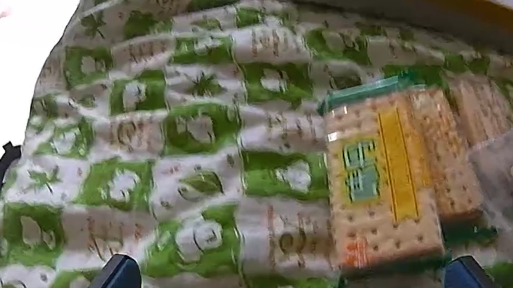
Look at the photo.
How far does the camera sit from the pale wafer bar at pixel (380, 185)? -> I'd estimate 16.0 cm.
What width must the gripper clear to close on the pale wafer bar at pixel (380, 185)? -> I'd estimate 4.6 cm.
